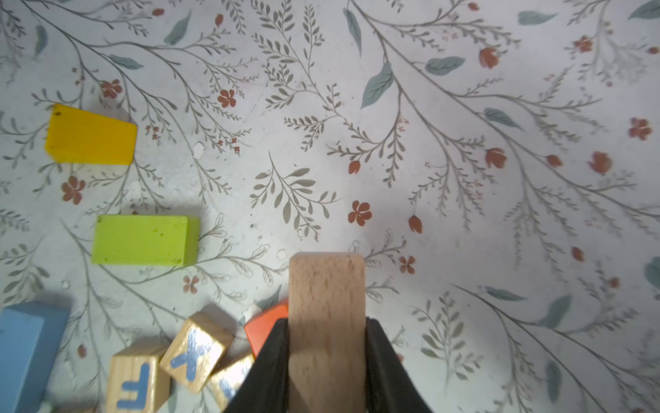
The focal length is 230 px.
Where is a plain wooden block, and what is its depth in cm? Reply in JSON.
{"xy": [326, 277], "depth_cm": 8.7}
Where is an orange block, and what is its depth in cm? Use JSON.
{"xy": [260, 326], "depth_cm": 14.0}
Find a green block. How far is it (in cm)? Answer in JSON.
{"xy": [138, 240], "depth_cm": 14.7}
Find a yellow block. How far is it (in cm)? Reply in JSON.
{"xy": [88, 138], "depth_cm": 15.3}
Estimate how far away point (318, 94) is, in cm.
17.5
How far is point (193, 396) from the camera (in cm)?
15.0
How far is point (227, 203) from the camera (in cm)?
16.5
